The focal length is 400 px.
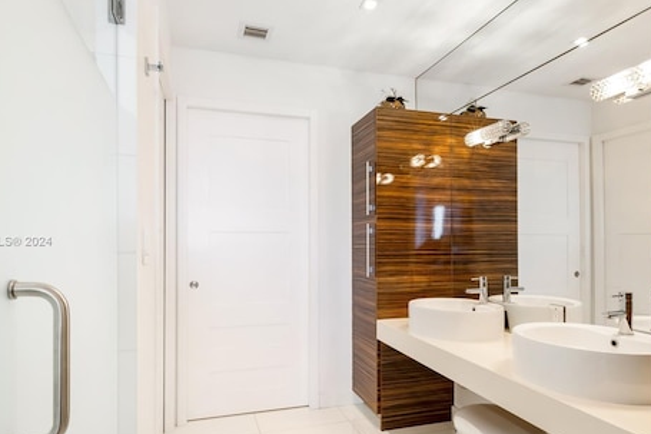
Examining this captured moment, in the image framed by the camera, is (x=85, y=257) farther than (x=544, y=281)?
No

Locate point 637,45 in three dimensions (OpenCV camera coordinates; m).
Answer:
(1.14, -0.62, 1.51)

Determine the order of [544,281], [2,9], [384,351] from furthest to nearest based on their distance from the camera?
1. [384,351]
2. [544,281]
3. [2,9]

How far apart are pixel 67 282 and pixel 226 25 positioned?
1934 mm

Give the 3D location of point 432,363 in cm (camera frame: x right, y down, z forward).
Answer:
(52, 71, 189)

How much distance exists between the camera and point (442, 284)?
2582mm

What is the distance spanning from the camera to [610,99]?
5.24 ft

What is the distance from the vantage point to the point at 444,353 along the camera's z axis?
180 cm

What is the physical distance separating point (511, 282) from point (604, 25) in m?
1.25

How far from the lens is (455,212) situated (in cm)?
258

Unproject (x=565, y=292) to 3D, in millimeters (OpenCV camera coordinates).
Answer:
(1118, 357, 1839)

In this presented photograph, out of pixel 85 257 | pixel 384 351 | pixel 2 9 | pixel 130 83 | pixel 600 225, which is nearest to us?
pixel 2 9

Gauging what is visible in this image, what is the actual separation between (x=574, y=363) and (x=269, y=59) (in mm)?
2512

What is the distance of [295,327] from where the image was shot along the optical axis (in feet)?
9.33

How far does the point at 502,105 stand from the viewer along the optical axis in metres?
2.26

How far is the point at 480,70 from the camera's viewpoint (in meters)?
2.38

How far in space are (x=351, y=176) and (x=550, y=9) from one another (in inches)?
58.8

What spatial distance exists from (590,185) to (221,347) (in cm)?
232

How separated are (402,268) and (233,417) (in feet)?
5.03

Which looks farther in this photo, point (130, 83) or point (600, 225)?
point (600, 225)

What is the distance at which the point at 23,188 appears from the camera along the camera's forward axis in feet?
2.49

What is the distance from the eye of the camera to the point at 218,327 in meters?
2.69

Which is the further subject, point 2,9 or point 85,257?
point 85,257
